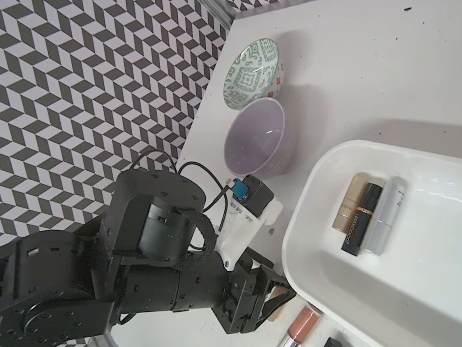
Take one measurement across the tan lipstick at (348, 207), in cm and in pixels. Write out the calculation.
Real size ≈ 7.0 cm
Opposite edges: (339, 231), (362, 173)
Apparent size = sqrt((362 - 339)^2 + (231 - 173)^2) = 62 px
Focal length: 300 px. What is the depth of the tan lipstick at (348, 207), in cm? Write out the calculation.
Distance = focal length * real size / apparent size = 300 * 7.0 / 62 = 33.9 cm
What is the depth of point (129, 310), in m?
0.258
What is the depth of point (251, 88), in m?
0.540
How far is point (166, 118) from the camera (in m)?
0.687
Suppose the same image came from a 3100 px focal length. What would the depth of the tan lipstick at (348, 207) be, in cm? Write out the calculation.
Distance = focal length * real size / apparent size = 3100 * 7.0 / 62 = 350.0 cm
